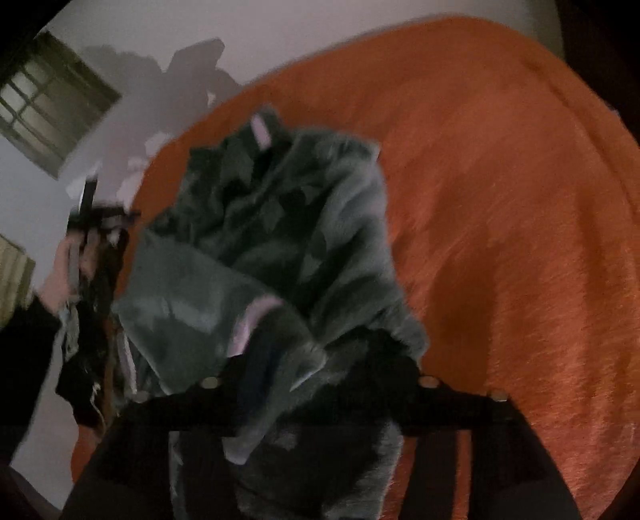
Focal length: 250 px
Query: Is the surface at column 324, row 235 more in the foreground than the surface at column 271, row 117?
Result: yes
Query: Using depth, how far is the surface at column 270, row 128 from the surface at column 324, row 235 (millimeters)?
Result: About 171 millimetres apart.
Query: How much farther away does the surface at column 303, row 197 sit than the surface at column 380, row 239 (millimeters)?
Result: 42 millimetres farther.
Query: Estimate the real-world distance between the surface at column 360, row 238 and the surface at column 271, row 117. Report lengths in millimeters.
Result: 212 millimetres
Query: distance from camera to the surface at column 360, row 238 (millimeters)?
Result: Roughly 163 millimetres from the viewpoint.
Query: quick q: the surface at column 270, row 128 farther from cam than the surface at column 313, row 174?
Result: yes
